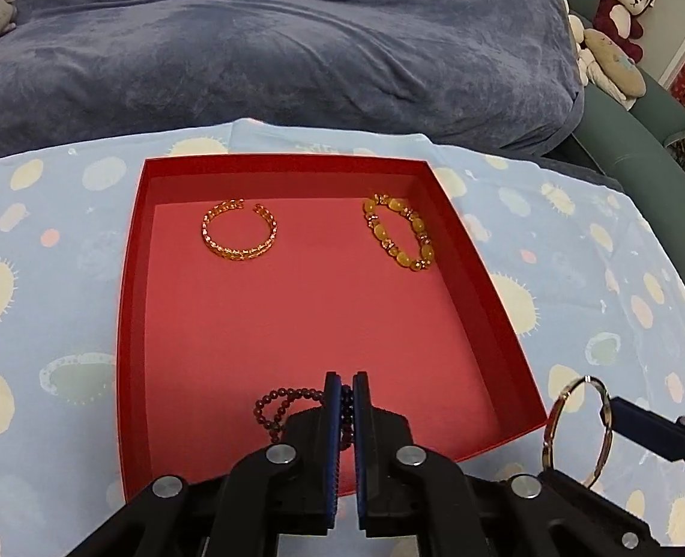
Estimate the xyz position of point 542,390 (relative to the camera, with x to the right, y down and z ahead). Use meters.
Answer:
(0.164, 0.091, 0.262)

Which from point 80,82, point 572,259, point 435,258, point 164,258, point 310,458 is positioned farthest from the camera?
point 80,82

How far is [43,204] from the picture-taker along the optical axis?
0.254 meters

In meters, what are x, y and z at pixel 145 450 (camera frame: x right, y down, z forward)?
(-0.112, 0.097, 0.172)

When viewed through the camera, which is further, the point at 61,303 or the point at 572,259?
the point at 572,259

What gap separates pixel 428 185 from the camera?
0.314 meters

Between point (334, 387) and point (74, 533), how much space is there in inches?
7.70

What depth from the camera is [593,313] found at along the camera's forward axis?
0.328 metres

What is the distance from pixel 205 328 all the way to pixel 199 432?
0.070 meters

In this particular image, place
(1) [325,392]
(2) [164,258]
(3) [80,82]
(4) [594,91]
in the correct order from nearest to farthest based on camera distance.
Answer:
(1) [325,392] → (2) [164,258] → (3) [80,82] → (4) [594,91]

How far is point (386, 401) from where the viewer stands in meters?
0.233

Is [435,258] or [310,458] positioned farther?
[435,258]

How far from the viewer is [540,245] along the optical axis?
36.6 centimetres

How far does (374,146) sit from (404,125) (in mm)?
527

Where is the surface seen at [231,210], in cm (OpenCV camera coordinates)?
(-9.2, -5.7, 29.4)

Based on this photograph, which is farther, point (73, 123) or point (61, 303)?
point (73, 123)

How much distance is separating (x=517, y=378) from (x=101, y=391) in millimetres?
272

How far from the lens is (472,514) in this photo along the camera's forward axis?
0.188ft

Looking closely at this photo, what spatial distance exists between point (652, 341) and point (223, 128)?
560 millimetres

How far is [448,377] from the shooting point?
251mm

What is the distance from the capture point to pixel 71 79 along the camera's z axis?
1.699 feet

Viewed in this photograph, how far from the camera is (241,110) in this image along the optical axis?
708mm

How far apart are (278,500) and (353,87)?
32.55 inches
